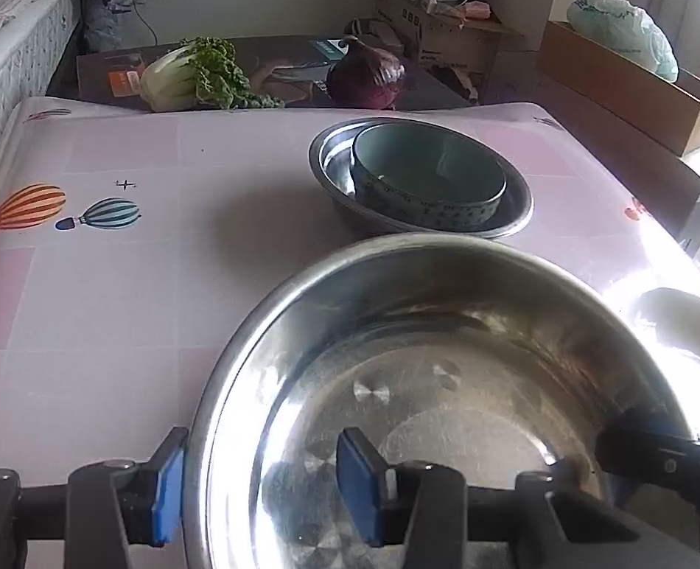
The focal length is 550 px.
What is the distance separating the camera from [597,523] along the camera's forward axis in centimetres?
7.6

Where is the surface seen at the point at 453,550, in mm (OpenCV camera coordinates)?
(16, 37, 70)

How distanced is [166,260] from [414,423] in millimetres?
217

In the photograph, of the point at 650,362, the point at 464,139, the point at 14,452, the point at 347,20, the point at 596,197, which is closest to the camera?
the point at 650,362

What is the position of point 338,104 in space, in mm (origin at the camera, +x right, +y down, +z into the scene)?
(-9, -215, 636)

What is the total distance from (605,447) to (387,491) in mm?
123

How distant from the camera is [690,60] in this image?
1.180 m

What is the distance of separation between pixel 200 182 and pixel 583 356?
0.312m

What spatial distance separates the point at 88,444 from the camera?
0.232 meters

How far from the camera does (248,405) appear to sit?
0.155m

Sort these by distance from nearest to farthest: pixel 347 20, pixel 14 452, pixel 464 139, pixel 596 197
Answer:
pixel 14 452 < pixel 464 139 < pixel 596 197 < pixel 347 20

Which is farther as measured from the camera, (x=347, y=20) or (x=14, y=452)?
(x=347, y=20)

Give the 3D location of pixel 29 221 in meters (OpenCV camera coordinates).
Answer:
(-0.228, -0.048, 0.347)

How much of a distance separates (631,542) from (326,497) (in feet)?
0.344

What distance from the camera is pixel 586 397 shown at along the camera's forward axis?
193mm

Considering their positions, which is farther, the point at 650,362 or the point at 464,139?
the point at 464,139

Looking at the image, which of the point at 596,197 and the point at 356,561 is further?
the point at 596,197

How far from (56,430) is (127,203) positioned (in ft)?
0.641

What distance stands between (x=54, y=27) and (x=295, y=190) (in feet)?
3.236

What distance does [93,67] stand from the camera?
27.55 inches

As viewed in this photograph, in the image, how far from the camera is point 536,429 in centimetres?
19.1

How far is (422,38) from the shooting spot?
153.2 centimetres

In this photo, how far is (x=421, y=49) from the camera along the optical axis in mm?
1561
